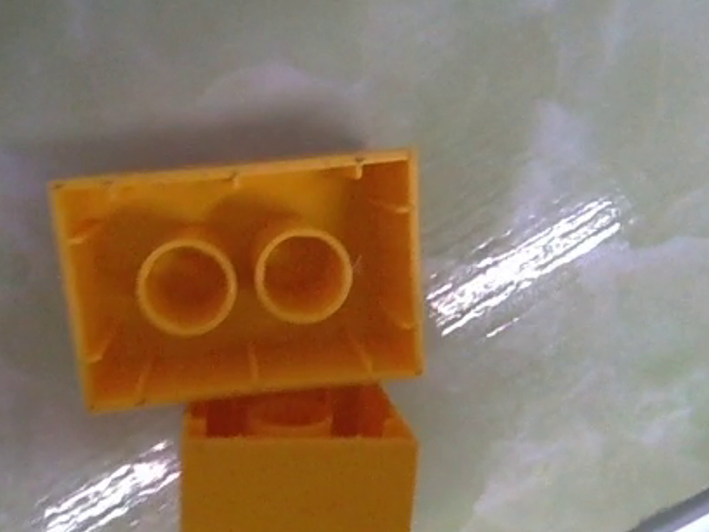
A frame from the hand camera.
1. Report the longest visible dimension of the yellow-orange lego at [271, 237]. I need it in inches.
I'd guess 1.9 inches.
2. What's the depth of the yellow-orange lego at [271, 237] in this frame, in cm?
Depth: 9.5 centimeters.
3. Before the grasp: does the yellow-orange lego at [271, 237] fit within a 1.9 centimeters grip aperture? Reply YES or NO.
NO
